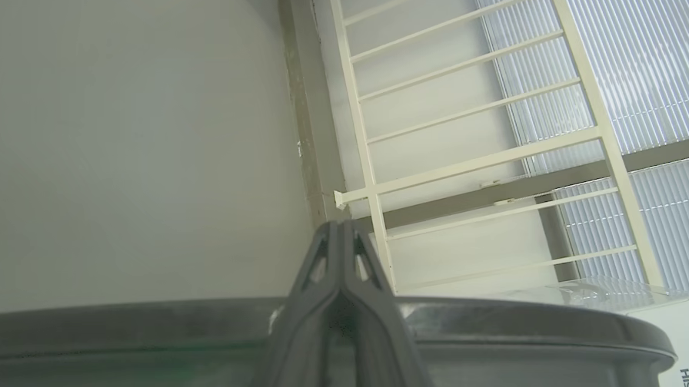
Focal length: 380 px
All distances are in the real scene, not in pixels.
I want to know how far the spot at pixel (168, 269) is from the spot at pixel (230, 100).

The distance is about 0.494 m.

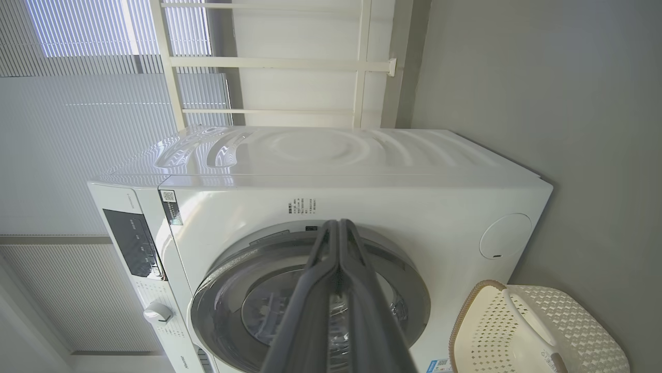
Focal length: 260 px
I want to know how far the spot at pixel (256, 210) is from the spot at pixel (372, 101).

The distance is about 0.861 m.

